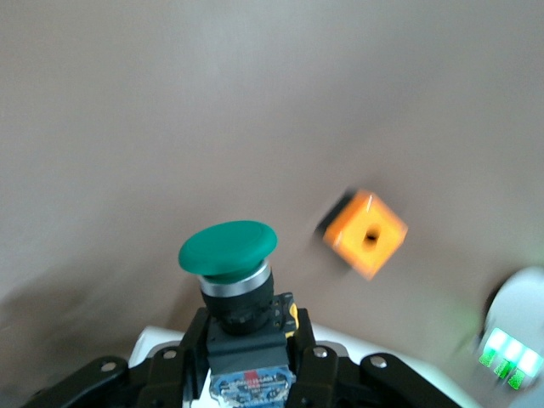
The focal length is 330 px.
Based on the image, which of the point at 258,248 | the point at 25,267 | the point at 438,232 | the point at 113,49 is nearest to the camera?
the point at 258,248

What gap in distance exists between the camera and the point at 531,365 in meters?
0.51

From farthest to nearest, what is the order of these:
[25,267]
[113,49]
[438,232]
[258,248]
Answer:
1. [438,232]
2. [25,267]
3. [113,49]
4. [258,248]

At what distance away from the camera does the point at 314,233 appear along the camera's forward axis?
46.5 cm

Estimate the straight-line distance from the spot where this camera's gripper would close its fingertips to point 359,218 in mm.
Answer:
275

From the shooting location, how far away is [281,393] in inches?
4.97

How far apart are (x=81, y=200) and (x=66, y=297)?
0.12 metres

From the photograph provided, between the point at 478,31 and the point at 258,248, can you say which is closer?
the point at 258,248

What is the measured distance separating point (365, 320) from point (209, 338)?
17.69 inches

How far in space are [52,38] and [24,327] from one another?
1.103ft

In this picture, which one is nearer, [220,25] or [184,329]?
[220,25]

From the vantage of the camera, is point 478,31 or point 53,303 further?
point 478,31

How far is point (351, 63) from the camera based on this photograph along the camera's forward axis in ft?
1.39

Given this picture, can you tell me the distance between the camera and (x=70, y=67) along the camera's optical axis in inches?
13.82

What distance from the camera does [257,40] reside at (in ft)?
1.28

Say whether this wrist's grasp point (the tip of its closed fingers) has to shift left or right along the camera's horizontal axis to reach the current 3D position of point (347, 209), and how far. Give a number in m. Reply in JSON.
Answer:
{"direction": "right", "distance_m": 0.107}

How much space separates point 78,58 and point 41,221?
189mm

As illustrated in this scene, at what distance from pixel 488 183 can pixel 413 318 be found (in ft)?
0.82

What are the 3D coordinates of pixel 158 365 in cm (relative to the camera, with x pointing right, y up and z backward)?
(-3.9, -5.4, -11.0)

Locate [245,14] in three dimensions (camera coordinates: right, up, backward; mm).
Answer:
(-34, 223, -381)

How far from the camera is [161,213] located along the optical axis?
1.341 ft

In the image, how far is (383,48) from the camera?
430mm

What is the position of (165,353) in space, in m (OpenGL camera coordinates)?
(-0.039, -0.053, -0.116)

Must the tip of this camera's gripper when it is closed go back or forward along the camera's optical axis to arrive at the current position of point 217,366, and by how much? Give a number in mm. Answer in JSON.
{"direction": "back", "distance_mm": 40}

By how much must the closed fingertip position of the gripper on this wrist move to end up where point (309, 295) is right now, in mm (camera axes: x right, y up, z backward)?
(64, -73, -322)

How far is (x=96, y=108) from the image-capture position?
14.40 inches

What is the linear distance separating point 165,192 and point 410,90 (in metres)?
0.36
